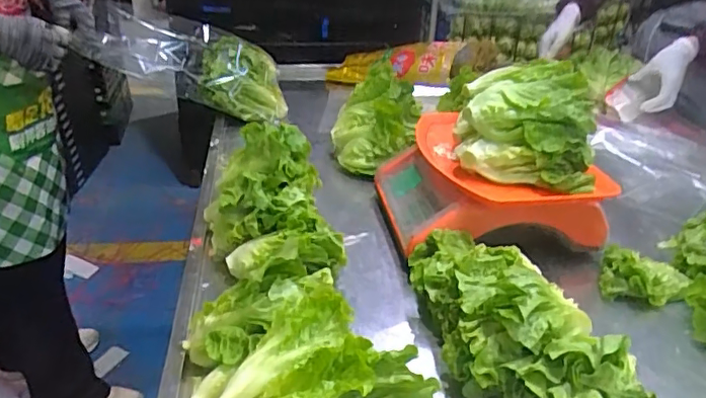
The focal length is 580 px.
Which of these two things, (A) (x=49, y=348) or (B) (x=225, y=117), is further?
(A) (x=49, y=348)

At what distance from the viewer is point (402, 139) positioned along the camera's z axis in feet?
3.417

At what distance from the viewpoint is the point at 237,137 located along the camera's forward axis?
1.195 meters

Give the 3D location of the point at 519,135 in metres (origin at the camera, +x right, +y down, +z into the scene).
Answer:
(0.220, -0.085, 0.765)

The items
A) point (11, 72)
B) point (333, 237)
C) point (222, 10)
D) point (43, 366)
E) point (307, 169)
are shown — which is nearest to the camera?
point (333, 237)

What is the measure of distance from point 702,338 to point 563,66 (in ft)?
1.292

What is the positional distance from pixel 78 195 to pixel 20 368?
3.756 feet

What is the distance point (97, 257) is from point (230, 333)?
1819 millimetres

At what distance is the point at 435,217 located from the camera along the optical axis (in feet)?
2.604

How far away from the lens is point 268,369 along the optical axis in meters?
0.508

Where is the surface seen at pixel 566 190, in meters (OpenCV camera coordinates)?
(0.282, -0.011, 0.760)

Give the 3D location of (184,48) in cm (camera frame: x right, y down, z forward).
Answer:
(-34.3, -30.8, 118.8)

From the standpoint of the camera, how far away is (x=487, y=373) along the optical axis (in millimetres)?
548

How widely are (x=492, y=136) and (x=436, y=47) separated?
75.4 cm

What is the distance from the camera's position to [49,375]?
5.475 feet

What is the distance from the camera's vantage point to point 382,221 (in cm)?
96.9

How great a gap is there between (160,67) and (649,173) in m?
0.984

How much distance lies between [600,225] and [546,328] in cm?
31.0

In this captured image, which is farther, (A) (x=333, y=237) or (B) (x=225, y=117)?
(B) (x=225, y=117)

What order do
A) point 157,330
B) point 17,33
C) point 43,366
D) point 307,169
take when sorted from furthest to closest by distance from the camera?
point 157,330
point 43,366
point 17,33
point 307,169

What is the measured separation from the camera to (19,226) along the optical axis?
4.117ft

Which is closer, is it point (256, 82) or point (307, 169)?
point (307, 169)

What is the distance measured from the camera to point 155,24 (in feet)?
4.240
